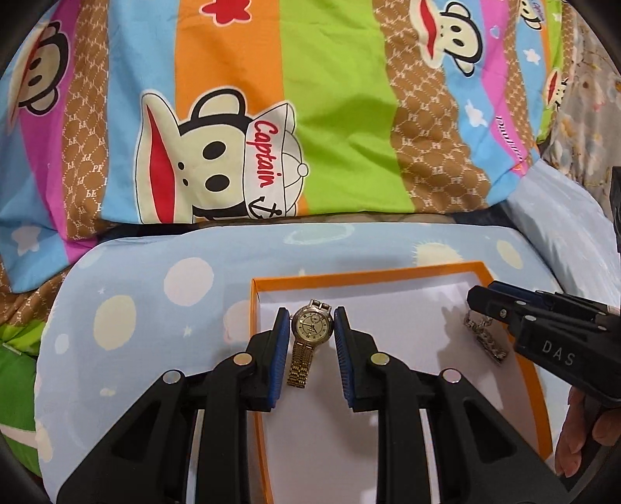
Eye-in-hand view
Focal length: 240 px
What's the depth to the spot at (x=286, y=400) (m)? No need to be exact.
0.13m.
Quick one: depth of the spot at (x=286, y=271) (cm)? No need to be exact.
20cm.
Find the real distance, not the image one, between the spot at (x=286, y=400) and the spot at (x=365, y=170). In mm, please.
276mm.
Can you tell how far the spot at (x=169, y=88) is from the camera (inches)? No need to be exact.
7in.
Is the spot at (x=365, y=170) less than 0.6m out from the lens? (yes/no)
Yes.
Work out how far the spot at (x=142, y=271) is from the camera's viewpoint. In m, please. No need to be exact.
0.18m.
